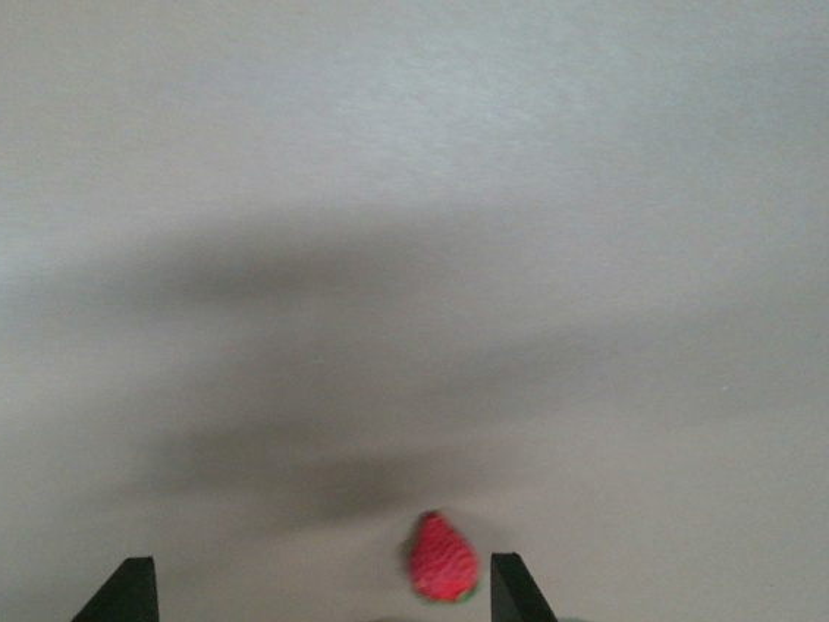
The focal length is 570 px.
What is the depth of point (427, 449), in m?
0.247
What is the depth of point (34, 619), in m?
0.275
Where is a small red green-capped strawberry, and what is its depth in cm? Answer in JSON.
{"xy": [442, 558], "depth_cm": 24.5}
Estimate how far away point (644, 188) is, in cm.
21.4
